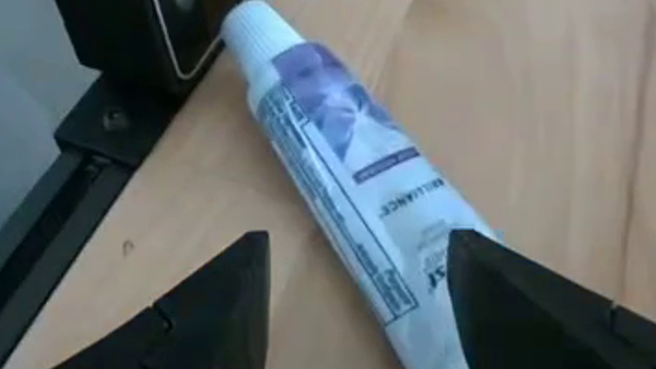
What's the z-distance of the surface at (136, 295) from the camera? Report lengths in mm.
About 124mm.
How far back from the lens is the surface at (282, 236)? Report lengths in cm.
About 13.4cm.
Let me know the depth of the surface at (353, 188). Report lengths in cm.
About 12.3cm.
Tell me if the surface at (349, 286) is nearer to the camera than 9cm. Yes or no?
No.
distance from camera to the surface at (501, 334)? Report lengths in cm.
About 8.6cm.
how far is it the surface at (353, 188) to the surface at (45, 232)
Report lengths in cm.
About 6.8cm.
